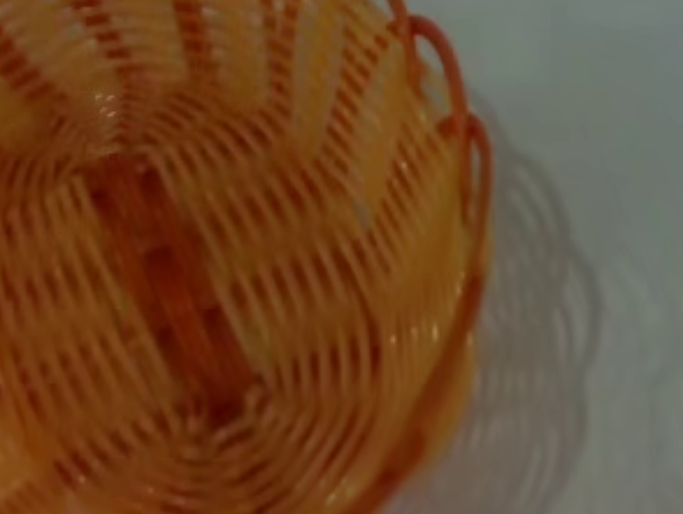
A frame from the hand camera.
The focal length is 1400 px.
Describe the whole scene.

A woven basket in shades of yellow, orange and reddish brown fills the left and middle of the view, with a looped rim along its right side. It is empty and sits on a plain, pale greyish surface. A soft shadow of its looped edge falls to the right, and the image is dim and slightly blurry.

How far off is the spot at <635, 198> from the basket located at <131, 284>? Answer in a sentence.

It comes to 113 mm.

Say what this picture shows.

The picture shows a close view into an empty orange-yellow woven basket on a pale surface.

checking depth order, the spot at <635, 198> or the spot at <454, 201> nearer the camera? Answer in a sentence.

It looks like the spot at <454, 201> is nearer.

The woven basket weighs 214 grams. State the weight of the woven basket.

The woven basket weighs 214 grams.

